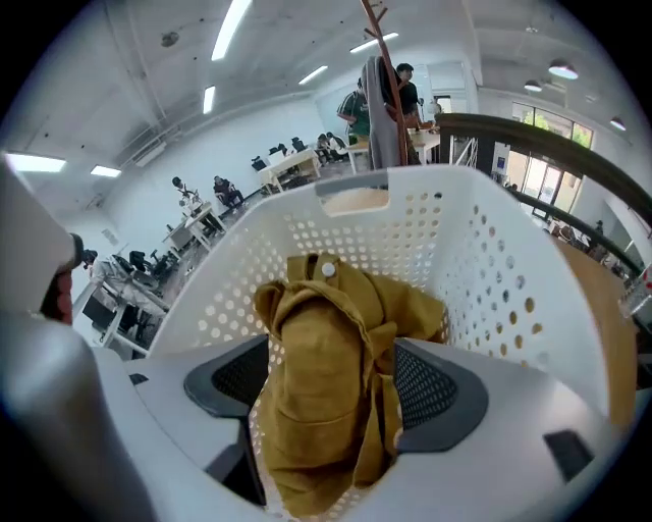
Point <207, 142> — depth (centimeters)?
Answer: 303.9 cm or so.
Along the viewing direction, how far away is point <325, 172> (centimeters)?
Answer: Around 369.5 cm.
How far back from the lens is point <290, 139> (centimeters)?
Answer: Its depth is about 429.0 cm.
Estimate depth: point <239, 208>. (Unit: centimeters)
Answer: It's roughly 415.0 cm from the lens.
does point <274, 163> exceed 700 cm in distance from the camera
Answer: No
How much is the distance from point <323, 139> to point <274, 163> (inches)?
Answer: Around 80.6 in, point to point.
